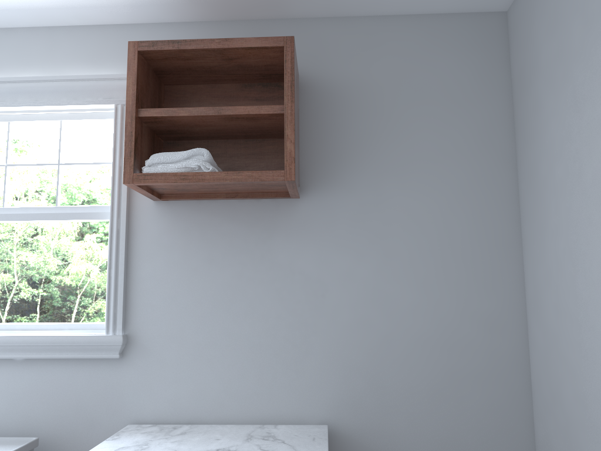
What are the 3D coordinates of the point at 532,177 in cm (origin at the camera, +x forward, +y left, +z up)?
(208, -93, 19)

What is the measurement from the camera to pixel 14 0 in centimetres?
223

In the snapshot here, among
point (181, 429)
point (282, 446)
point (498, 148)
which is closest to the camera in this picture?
point (282, 446)

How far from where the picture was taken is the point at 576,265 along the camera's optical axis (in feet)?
5.68

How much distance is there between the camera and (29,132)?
47.4 feet

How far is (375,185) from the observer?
2265mm

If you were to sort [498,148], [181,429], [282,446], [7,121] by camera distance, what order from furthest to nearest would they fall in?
[7,121]
[498,148]
[181,429]
[282,446]

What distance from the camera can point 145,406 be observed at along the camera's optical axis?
2185mm

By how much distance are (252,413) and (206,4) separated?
5.76 ft

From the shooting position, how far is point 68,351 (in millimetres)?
2201

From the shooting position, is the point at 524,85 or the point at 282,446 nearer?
the point at 282,446

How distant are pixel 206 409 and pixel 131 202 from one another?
950 millimetres

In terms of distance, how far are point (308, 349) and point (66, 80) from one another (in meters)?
1.61

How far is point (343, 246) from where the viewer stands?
2.24 m

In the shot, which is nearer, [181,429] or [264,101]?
[181,429]

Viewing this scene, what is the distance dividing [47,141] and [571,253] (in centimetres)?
1526

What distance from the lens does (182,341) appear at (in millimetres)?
2213

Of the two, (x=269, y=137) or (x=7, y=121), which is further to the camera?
(x=7, y=121)

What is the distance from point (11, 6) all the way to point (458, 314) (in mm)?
2333

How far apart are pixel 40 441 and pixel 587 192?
231 centimetres

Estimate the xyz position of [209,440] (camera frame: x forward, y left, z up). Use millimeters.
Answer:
(1921, 335, -792)

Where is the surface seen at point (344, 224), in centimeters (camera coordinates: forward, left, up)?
(225, -19, 1)

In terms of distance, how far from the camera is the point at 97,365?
2.22 meters
